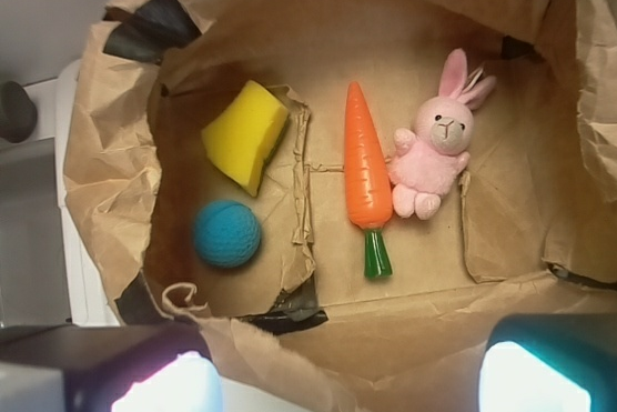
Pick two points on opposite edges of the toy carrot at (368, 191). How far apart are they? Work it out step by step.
Actual size ≈ 12.6 cm
Edge pixels: (360, 86), (375, 279)
Size in the image = sqrt((375 - 360)^2 + (279 - 86)^2) = 194 px
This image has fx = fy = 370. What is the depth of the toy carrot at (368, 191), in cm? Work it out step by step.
Depth = focal length * actual size / size in the image = 370 * 12.6 / 194 = 24.0 cm
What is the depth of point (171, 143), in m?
0.24
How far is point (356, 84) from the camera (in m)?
0.24
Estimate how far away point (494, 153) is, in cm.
24.9
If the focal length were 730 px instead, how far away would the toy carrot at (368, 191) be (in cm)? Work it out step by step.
Depth = focal length * actual size / size in the image = 730 * 12.6 / 194 = 47.4 cm
